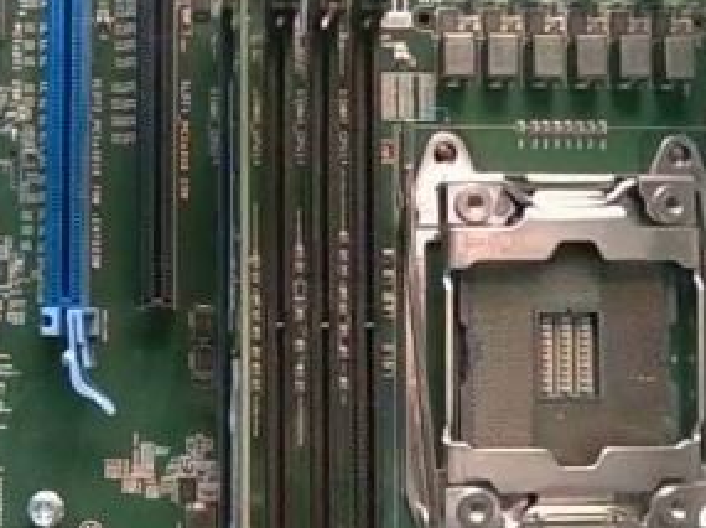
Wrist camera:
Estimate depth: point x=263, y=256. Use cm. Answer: 22.8cm
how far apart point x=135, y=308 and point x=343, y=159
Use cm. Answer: 6.0cm
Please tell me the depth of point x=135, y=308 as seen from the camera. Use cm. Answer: 22.4cm
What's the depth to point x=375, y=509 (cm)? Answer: 22.6cm
